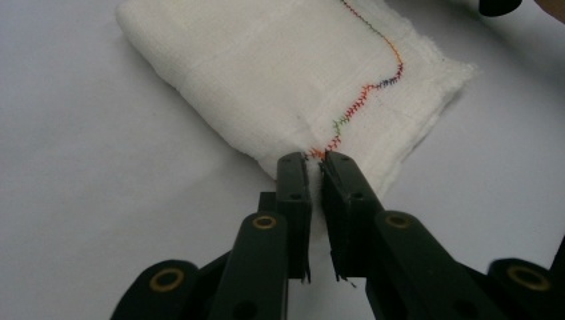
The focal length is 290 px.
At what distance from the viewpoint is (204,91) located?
0.363 ft

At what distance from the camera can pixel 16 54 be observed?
125mm

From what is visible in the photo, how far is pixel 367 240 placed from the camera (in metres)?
0.075

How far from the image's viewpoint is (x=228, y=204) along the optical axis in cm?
11.8

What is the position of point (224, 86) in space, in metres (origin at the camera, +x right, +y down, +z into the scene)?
(-0.023, -0.029, 0.115)

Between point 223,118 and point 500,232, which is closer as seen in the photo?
point 223,118

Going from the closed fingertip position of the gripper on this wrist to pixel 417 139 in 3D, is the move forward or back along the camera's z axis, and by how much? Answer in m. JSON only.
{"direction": "forward", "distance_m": 0.031}

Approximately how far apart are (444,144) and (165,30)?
149 millimetres

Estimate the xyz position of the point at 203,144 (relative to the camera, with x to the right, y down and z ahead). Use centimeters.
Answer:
(-3.5, -0.7, 12.6)

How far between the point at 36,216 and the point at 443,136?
18.5cm

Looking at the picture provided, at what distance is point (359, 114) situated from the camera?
0.136 m

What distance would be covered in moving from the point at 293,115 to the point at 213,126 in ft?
0.107

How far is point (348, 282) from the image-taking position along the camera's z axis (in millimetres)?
115

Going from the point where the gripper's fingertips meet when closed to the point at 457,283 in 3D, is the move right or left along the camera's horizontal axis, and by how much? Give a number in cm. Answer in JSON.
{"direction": "right", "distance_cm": 2.2}

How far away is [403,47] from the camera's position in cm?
18.0

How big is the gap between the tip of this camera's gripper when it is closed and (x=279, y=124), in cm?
2.4

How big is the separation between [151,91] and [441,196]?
0.146 metres

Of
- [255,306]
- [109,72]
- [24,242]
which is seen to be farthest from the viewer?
[109,72]

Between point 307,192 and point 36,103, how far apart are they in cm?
12.0

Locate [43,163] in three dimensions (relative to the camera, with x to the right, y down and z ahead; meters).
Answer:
(-0.092, 0.001, 0.110)

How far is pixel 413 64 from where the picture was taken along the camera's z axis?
0.175m

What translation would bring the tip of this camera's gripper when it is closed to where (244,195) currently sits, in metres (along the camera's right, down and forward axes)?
(-0.026, 0.007, 0.007)

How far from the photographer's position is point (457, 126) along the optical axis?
0.162 m

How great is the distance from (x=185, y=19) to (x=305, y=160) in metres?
0.091

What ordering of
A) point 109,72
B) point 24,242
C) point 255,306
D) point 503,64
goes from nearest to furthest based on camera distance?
1. point 255,306
2. point 24,242
3. point 109,72
4. point 503,64

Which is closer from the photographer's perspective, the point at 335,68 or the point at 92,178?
the point at 92,178

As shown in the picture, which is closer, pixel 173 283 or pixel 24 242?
pixel 173 283
